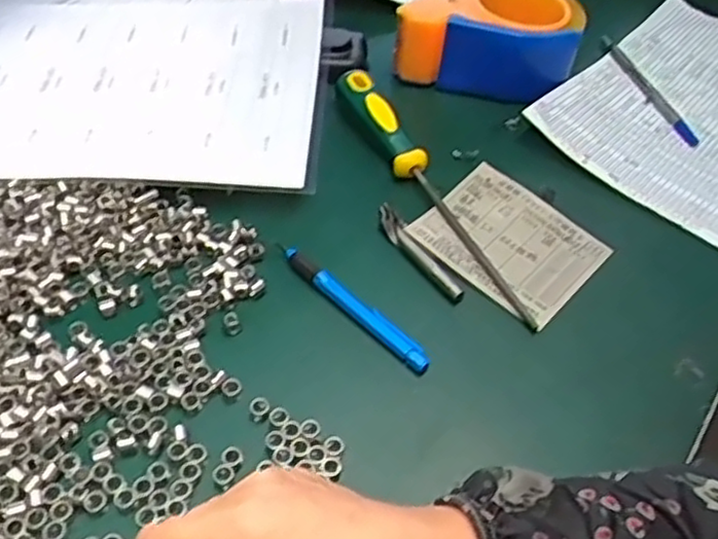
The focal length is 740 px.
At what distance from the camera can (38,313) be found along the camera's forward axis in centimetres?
44.1

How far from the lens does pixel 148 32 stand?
23.77 inches

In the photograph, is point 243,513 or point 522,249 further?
point 522,249

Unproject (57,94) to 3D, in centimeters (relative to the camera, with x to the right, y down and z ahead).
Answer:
(-22.5, -13.1, 55.6)

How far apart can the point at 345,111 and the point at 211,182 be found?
0.417 feet

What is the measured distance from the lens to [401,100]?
61.3cm

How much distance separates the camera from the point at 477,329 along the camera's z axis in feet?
1.486

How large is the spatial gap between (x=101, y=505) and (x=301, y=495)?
5.28 inches

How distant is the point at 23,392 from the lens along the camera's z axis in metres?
0.404

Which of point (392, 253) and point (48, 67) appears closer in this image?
point (392, 253)

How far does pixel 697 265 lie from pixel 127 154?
1.309 feet

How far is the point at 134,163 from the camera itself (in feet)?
1.669

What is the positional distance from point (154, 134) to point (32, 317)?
0.158 metres

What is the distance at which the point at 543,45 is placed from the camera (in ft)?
1.846

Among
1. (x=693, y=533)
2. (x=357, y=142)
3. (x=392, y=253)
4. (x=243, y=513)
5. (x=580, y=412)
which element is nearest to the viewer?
(x=243, y=513)

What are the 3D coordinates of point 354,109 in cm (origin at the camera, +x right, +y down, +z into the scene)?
(-0.4, -12.2, 56.6)

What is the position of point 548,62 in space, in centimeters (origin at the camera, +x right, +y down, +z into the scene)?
(15.0, -16.3, 58.7)

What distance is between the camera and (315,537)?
0.278m

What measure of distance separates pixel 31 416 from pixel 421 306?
234mm

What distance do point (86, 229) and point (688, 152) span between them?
451 millimetres

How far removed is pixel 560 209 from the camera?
0.519 meters

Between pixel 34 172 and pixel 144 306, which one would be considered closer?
pixel 144 306

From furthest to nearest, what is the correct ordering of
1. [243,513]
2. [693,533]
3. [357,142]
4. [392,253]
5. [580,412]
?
[357,142], [392,253], [580,412], [693,533], [243,513]
